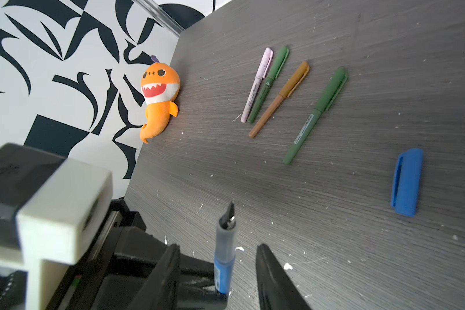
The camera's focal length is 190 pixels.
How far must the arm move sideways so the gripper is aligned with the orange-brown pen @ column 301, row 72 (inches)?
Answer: For the orange-brown pen @ column 301, row 72: 5.1 inches right.
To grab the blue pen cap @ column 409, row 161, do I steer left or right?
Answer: For the blue pen cap @ column 409, row 161, it's right.
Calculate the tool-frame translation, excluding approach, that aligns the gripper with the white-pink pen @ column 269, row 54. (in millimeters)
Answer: Shift 97 millimeters right and 62 millimeters up.
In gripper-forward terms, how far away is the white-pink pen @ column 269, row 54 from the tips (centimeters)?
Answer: About 32.7 centimeters along the axis.
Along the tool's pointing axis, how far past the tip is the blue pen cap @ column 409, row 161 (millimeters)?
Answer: Roughly 90 millimeters.
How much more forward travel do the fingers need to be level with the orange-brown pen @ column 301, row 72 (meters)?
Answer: That'd be 0.246 meters.
